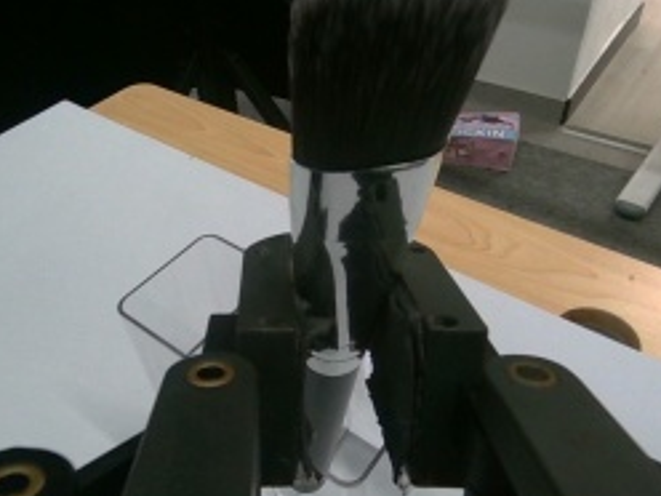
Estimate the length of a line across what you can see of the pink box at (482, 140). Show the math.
Real size ~ 13.7 cm
Edge pixels: (482, 113), (482, 166)
Size in the image = 166 - 113 = 53 px
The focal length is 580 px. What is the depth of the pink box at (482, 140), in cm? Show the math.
Distance = focal length * real size / size in the image = 580 * 13.7 / 53 = 149.9 cm
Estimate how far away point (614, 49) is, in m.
1.799
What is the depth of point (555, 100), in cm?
155.9
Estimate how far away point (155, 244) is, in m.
0.437
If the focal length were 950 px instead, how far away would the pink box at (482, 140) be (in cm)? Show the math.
Distance = focal length * real size / size in the image = 950 * 13.7 / 53 = 245.6 cm
